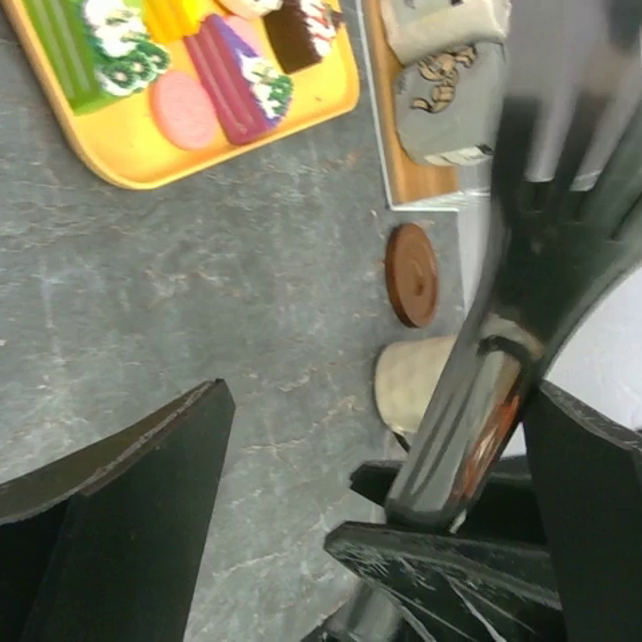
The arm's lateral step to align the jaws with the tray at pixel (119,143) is 5.3 inches left.
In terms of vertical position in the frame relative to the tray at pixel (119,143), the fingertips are further down.
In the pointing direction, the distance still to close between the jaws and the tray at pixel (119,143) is 7.1 inches.
